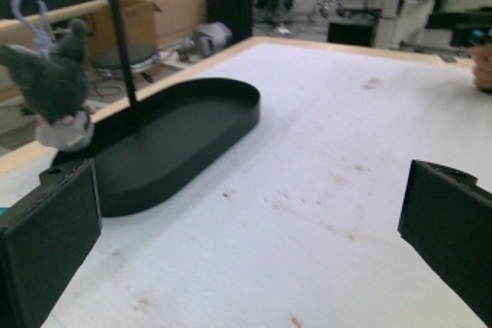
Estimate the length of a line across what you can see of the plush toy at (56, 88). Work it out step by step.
Actual span ~ 10.1 cm
Endpoints: (43, 51), (79, 148)
Apparent span = sqrt((79 - 43)**2 + (148 - 51)**2) = 103 px
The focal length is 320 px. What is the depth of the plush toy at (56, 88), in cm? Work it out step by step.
Distance from the camera = focal length * actual span / apparent span = 320 * 10.1 / 103 = 31.4 cm
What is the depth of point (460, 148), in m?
0.350
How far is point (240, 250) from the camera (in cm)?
25.3
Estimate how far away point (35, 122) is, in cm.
193.5
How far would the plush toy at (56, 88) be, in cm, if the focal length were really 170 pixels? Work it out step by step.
Distance from the camera = focal length * actual span / apparent span = 170 * 10.1 / 103 = 16.7 cm
